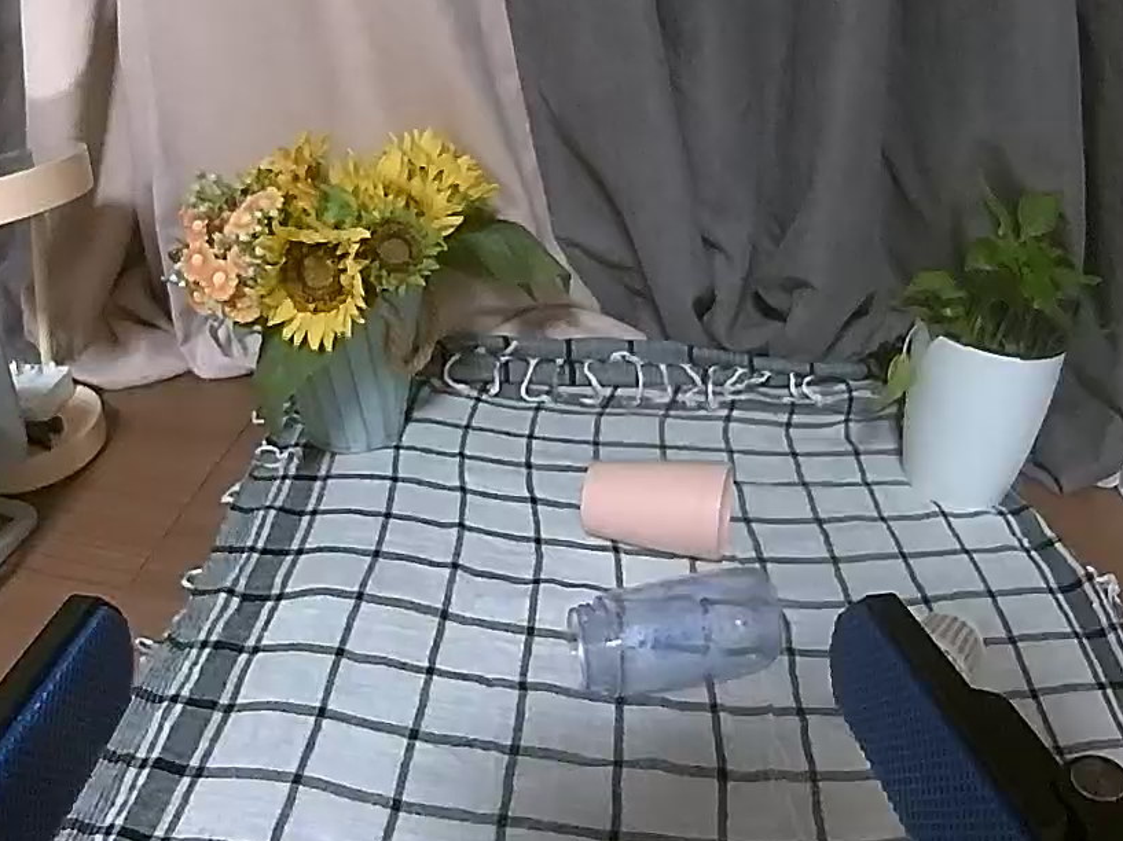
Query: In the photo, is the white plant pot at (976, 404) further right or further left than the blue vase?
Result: Right
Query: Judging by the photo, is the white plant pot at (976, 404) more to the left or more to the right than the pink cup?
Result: Right
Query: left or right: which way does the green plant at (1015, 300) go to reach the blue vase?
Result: Left
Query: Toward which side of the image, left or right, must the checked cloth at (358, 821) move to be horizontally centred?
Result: Right
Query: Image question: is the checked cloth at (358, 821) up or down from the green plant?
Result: Down
